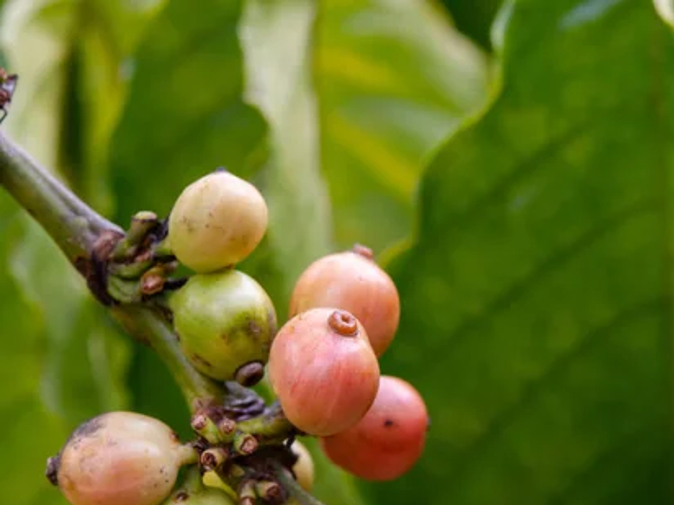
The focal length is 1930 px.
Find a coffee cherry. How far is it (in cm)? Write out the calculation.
Location: (118, 466)
Edges: (53, 481), (192, 448)
Apparent span = √((192 - 53)² + (481 - 448)²) = 143 px
Actual span ≈ 1.5 cm
Depth = focal length · actual span / apparent span = 1930 · 1.5 / 143 = 20.2 cm
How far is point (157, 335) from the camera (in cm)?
20.7
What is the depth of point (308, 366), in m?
0.195
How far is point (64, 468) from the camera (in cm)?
20.1
